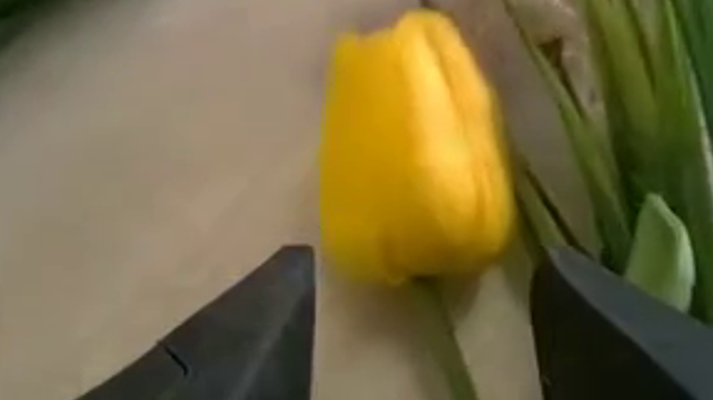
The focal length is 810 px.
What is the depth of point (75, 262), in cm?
13.6
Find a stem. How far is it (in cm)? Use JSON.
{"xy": [445, 346], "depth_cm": 13.2}
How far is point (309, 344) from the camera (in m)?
0.097
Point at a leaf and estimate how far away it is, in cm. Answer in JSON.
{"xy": [659, 269], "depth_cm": 11.8}
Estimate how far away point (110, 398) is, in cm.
6.4
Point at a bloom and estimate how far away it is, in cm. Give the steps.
Pixel: (416, 200)
Endpoints: (389, 31), (425, 277)
Size in the image = sqrt((425 - 389)^2 + (277 - 31)^2) = 249 px
Actual size: about 4.0 cm
Distance = focal length * actual size / size in the image = 810 * 4.0 / 249 = 13.0 cm
